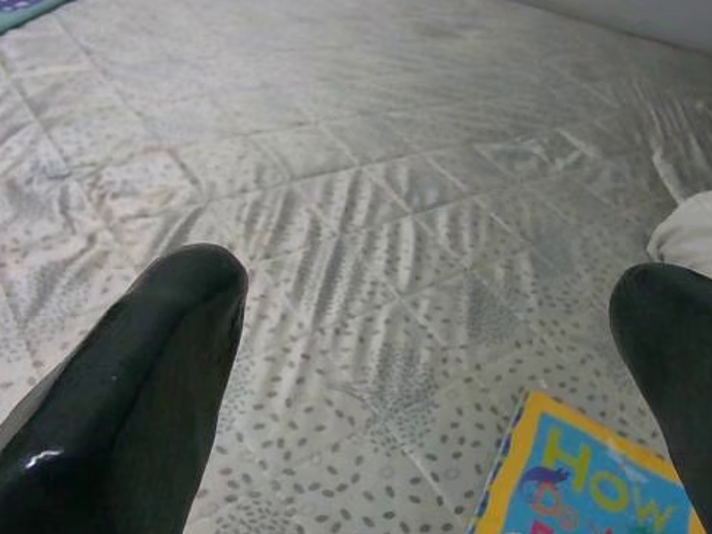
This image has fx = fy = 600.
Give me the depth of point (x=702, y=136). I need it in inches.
40.0 inches.
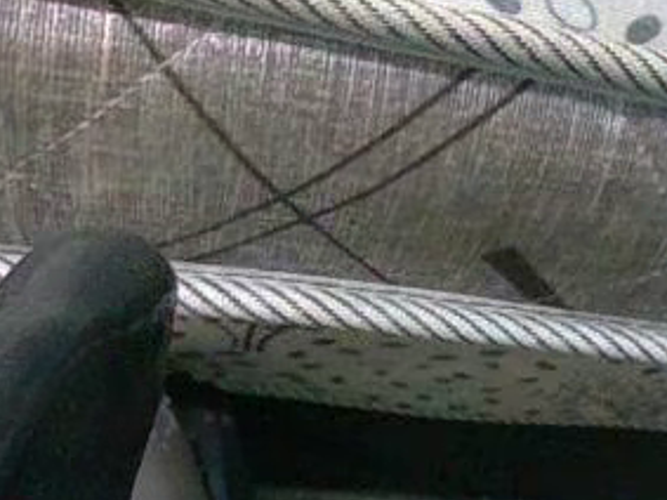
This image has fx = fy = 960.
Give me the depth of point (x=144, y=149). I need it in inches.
7.2 inches.
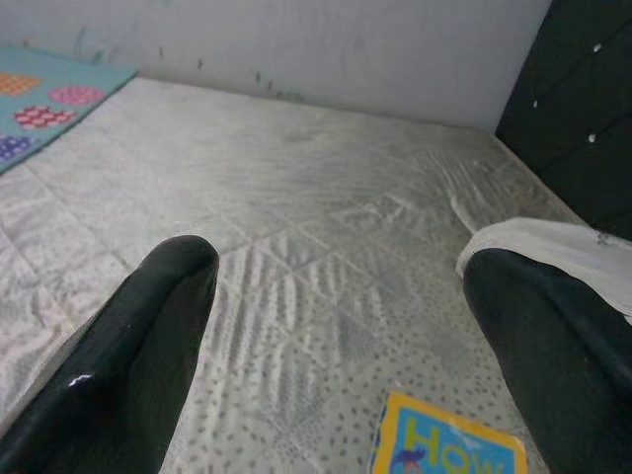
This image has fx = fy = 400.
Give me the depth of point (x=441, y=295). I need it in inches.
27.1 inches.
